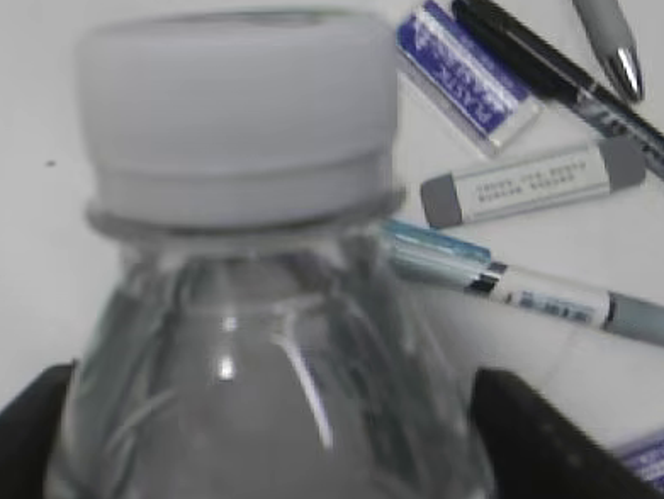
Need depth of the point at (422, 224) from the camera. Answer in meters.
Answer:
0.255
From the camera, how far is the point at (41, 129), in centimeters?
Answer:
24.4
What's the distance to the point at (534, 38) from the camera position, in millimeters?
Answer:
249
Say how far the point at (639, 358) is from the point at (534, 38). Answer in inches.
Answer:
3.9
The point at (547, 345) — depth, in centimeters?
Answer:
25.6
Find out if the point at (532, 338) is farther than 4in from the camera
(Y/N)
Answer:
Y.
